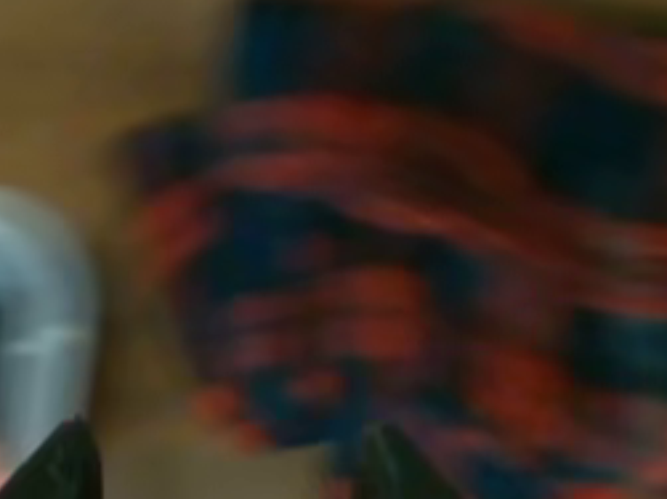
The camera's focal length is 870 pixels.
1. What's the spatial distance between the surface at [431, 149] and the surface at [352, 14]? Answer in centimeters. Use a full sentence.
Measured in 3D, the distance from the surface at [431, 149] to the surface at [352, 14] is 6.9 centimeters.
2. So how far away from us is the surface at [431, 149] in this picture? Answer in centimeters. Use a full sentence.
Relative to the camera, the surface at [431, 149] sits at a depth of 31.0 centimeters.
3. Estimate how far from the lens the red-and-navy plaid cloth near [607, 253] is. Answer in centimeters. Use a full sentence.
In camera coordinates, the red-and-navy plaid cloth near [607, 253] has a depth of 31.6 centimeters.
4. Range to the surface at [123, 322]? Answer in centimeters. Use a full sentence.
The surface at [123, 322] lies at roughly 33.1 centimeters from the camera.
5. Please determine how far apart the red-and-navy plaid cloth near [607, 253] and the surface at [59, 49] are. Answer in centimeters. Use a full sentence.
The actual distance between the red-and-navy plaid cloth near [607, 253] and the surface at [59, 49] is close to 22.6 centimeters.
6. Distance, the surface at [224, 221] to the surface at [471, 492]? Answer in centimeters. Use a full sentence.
Going straight from the surface at [224, 221] to the surface at [471, 492] covers 12.2 centimeters.
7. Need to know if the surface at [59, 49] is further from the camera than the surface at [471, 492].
yes
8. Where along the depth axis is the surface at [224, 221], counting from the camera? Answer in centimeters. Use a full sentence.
The z-distance from the camera to the surface at [224, 221] is 30.7 centimeters.
